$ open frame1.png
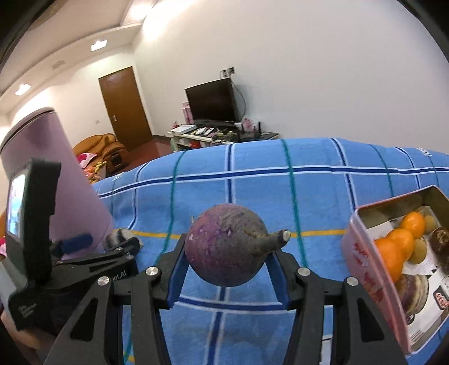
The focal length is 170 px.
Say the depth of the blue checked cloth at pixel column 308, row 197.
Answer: about 0.19 m
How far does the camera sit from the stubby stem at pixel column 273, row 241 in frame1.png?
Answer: about 0.08 m
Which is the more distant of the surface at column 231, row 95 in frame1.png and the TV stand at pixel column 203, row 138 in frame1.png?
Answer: the TV stand at pixel column 203, row 138 in frame1.png
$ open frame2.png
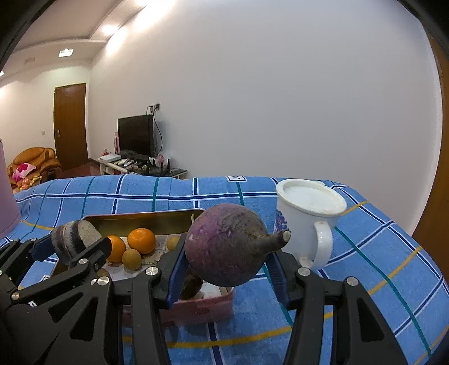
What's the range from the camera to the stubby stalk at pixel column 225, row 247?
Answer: about 0.08 m
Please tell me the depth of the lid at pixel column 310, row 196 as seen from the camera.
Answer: about 0.21 m
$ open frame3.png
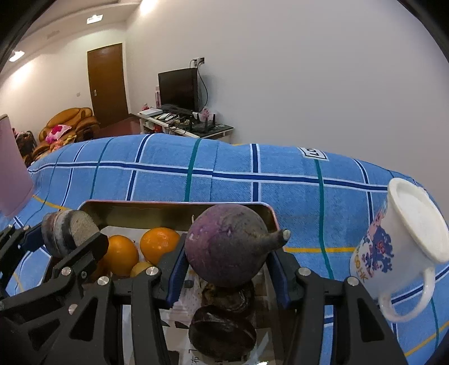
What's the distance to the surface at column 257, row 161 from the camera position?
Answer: about 0.19 m
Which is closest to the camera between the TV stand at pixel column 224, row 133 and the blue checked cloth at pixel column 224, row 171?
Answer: the blue checked cloth
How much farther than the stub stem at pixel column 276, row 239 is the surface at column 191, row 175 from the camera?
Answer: about 0.12 m
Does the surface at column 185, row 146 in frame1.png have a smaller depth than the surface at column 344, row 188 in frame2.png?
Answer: no
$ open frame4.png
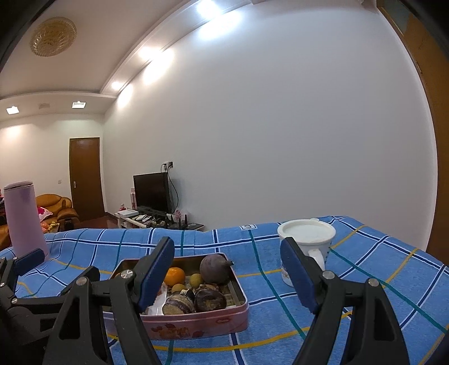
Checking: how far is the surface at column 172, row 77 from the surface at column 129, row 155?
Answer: about 1.47 m
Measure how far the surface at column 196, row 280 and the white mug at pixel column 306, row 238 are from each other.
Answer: about 0.19 m
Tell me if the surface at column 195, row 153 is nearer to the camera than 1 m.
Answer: no
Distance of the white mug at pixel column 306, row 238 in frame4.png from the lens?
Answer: about 0.23 m
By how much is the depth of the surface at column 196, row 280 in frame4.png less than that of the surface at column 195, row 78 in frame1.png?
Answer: 1.52 m
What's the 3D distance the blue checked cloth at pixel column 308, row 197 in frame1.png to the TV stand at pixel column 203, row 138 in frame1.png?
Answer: about 1.58 m
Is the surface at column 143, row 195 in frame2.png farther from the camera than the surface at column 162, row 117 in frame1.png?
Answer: no
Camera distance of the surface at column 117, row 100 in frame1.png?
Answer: about 3.03 m
